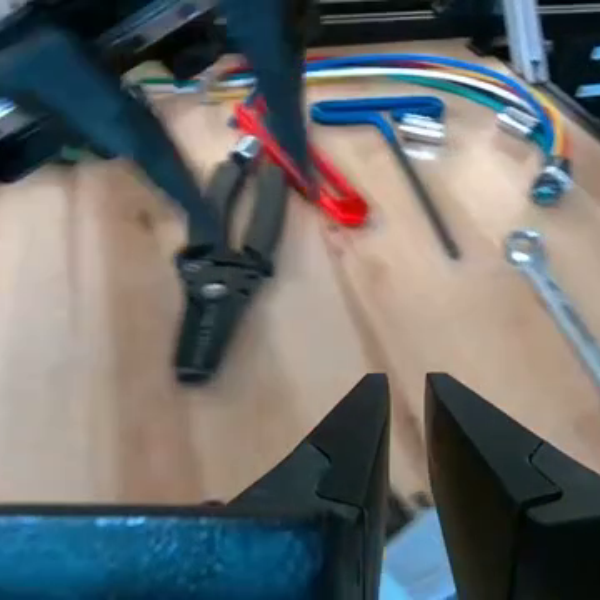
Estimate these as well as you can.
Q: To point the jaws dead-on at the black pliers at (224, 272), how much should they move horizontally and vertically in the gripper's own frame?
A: 0.079 m to the left, 0.021 m down
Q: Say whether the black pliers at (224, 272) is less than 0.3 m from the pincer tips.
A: yes
